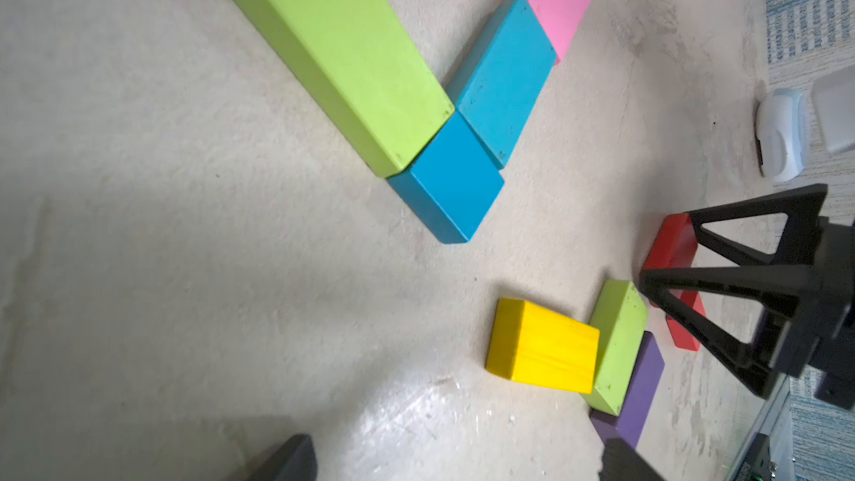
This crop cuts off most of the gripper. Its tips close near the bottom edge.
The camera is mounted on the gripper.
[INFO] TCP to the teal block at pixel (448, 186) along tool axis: 0.046 m.
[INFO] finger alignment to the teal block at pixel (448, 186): 0.004 m left / 0.056 m up.
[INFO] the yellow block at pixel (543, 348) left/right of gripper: Right.
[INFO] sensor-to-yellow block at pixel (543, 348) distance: 0.140 m.
